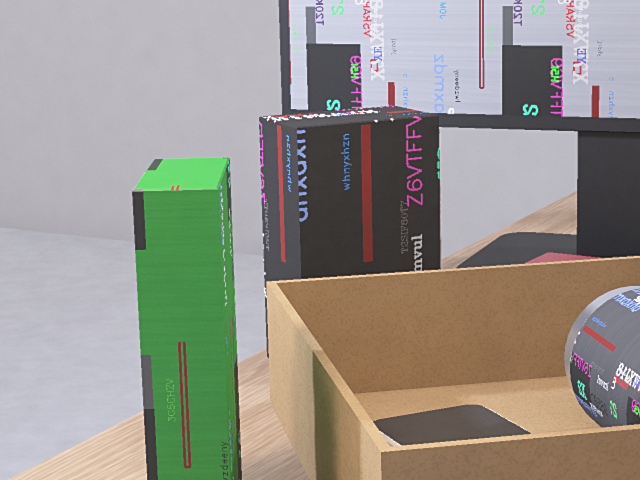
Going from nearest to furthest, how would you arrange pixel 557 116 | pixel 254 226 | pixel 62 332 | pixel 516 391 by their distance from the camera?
pixel 516 391
pixel 557 116
pixel 62 332
pixel 254 226

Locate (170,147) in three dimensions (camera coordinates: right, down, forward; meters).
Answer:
(-0.445, -0.275, 4.458)

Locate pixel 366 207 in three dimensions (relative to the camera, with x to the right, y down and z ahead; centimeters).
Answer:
(2.9, -2.0, 93.5)

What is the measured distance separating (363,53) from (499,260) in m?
0.208

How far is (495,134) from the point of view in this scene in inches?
153.78

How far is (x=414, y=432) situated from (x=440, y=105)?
0.482 meters

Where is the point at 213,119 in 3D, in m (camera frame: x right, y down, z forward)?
(-0.310, -0.351, 4.359)

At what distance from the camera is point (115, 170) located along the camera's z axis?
15.037 feet

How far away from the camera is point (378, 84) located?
1.255 m

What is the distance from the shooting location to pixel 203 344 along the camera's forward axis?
659 mm

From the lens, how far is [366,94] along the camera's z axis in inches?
49.64

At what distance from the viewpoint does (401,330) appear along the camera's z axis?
2.958 ft

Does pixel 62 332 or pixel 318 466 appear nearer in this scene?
pixel 318 466

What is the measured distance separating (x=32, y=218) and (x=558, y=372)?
13.181 feet

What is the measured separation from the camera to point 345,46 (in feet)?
4.133

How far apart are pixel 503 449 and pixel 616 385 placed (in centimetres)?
15.4

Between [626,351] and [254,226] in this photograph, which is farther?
[254,226]

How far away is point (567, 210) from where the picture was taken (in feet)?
4.804

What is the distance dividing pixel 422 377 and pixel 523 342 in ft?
0.217

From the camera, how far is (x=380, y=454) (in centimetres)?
59.8

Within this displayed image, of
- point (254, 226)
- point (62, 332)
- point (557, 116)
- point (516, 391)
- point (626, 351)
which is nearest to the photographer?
point (626, 351)

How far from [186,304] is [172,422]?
5.5 cm

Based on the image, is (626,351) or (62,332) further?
(62,332)
